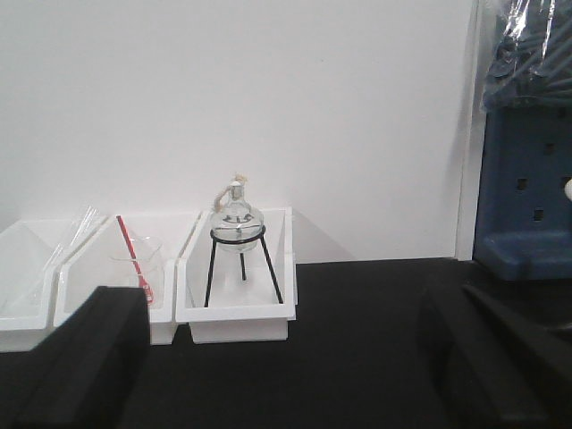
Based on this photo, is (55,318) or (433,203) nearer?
(55,318)

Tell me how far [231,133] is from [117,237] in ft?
0.826

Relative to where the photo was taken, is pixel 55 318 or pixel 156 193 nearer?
pixel 55 318

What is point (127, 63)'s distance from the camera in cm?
67.2

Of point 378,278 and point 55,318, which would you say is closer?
point 55,318

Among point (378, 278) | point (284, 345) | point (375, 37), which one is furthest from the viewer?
point (378, 278)

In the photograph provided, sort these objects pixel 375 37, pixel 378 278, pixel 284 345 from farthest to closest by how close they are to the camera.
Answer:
pixel 378 278 > pixel 375 37 > pixel 284 345

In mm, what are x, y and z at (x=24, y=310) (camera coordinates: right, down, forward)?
(-408, 175, 697)

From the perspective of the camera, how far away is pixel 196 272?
2.014 feet

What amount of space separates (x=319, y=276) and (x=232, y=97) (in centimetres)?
32.7

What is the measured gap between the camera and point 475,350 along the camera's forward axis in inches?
3.34

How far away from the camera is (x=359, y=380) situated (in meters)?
0.525

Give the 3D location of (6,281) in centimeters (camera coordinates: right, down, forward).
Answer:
(-43.3, 12.9, 69.2)

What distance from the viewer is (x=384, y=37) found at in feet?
2.171

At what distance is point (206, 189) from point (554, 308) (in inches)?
21.97

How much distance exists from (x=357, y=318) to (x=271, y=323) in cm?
13.3

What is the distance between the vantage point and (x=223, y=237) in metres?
0.604

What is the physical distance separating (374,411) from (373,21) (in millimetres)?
524

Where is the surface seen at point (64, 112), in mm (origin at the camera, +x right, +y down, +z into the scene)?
(-346, -137, 698)

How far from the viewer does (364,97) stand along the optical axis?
69.2 centimetres

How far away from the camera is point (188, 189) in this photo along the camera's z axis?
0.745 meters

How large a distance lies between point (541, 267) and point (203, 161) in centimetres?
54.8

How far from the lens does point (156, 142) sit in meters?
0.716
